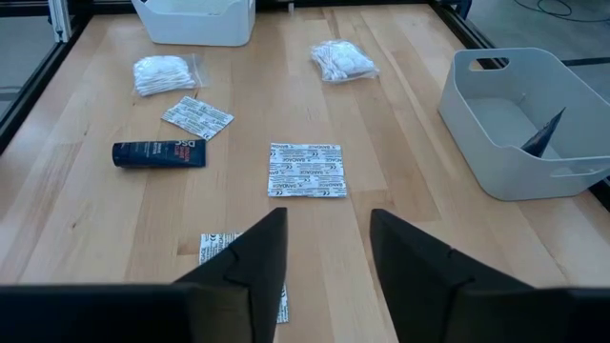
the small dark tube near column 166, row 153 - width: 32 mm
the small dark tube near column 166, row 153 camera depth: 369 mm
